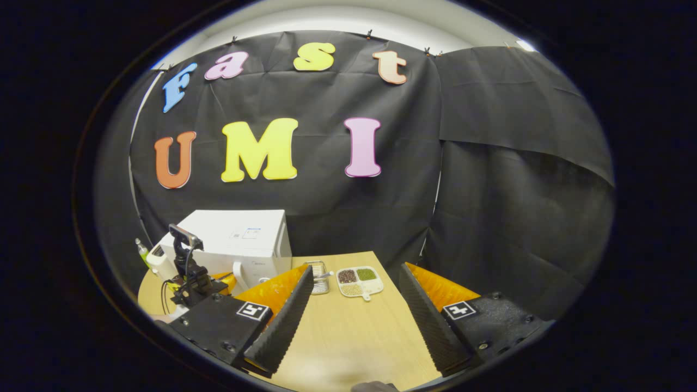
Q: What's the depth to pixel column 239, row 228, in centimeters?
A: Depth: 47.1 cm.
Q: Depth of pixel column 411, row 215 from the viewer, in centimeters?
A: 90.8 cm from the camera.
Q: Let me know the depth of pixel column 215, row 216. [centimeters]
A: Close to 52.4 cm.
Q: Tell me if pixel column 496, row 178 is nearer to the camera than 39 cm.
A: no
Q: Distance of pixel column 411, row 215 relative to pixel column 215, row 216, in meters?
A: Roughly 0.933 m in a straight line.
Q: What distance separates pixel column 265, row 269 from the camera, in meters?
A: 0.379 m or so.
